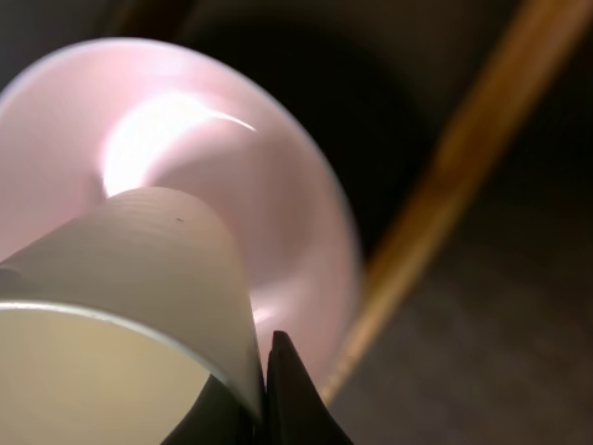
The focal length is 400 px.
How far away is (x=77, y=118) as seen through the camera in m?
0.130

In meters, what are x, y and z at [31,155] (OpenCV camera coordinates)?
(-0.090, -0.023, 0.126)

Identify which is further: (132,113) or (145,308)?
(132,113)

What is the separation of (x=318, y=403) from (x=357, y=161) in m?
0.090

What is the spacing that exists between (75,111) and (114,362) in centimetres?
8.4

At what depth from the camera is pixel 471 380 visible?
153 millimetres

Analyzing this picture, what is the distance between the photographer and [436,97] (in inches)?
5.01

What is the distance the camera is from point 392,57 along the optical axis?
0.126 m

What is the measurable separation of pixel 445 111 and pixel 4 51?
16.4 cm

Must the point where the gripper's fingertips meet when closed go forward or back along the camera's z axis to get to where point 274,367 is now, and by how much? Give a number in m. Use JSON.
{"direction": "back", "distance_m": 0.020}

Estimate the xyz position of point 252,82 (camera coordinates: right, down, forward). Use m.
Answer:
(-0.015, -0.048, 0.135)

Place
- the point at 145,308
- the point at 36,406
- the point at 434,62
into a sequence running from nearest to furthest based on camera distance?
1. the point at 145,308
2. the point at 36,406
3. the point at 434,62

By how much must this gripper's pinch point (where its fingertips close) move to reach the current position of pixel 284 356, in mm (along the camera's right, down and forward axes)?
(8, -8, -14)

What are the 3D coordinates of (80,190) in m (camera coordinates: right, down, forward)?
(-0.082, -0.012, 0.145)

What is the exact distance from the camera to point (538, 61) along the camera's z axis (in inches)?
4.69

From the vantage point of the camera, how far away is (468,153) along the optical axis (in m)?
0.130

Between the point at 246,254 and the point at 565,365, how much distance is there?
0.381ft

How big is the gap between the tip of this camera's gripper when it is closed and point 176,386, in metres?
0.043

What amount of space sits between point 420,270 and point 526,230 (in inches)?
1.36

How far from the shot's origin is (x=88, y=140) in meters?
0.138

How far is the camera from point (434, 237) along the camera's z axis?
140mm

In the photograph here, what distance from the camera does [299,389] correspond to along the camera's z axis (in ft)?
0.220

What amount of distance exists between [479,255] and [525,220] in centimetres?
1.7

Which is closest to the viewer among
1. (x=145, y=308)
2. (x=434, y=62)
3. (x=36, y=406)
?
(x=145, y=308)

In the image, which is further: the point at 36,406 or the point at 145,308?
the point at 36,406

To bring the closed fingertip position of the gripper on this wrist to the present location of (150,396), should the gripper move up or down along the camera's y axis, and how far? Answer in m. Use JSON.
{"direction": "down", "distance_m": 0.019}
